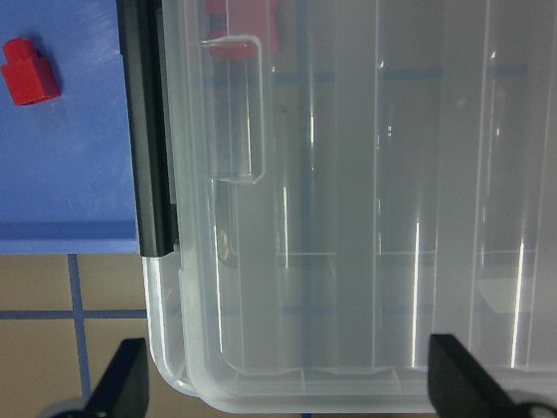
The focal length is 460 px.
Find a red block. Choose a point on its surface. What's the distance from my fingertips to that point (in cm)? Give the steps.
Where the fingertips would meet: pixel (285, 346), depth ≈ 16.0 cm
Red block: pixel (29, 75), depth ≈ 40.5 cm
Forward = object depth − fingertip depth = 40.5 − 16.0 = 24.5 cm
Right of the fingertips ≈ -20.6 cm
Down from the fingertips ≈ -15.0 cm
Straight-line distance = √(forward² + right² + down²) = √(24.5² + (-20.6)² + (-15.0)²) = 35.3 cm
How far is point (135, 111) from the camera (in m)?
0.26
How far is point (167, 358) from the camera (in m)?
0.29
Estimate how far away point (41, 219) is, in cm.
45.9
